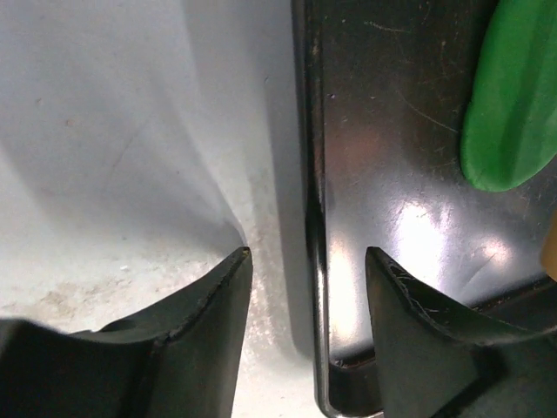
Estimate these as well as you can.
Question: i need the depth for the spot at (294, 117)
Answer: 13.1 centimetres

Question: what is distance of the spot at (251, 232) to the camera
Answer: 15.0 centimetres

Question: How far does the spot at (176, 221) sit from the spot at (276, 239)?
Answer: 4.1 centimetres

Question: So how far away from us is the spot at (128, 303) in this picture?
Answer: 14.8 centimetres

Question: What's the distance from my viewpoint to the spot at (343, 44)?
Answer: 12.3 centimetres

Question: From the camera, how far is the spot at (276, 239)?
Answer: 15.5 centimetres

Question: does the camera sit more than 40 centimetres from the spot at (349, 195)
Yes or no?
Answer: No

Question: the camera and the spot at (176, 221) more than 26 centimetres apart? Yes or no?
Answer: No

